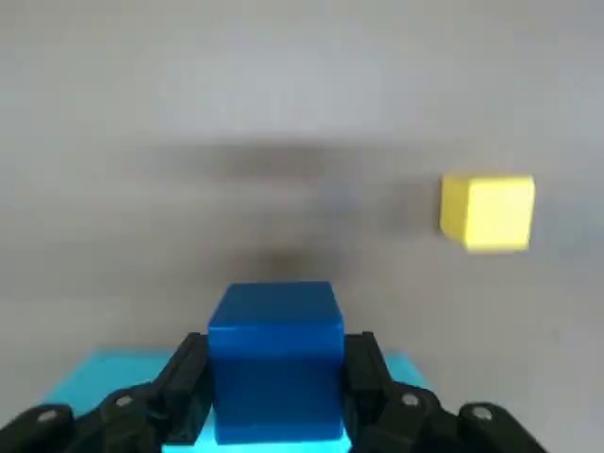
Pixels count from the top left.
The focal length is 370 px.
depth at the spot at (x=566, y=58) (cm) ... 29
the blue block @ (x=275, y=359) depth (from camera) (cm) ... 12
camera-to-spot at (x=254, y=157) distance (cm) ... 29
depth order the spot at (x=250, y=339) vs the spot at (x=336, y=188) - farther ... spot at (x=336, y=188)
the spot at (x=497, y=122) distance from lens (cm) ... 30
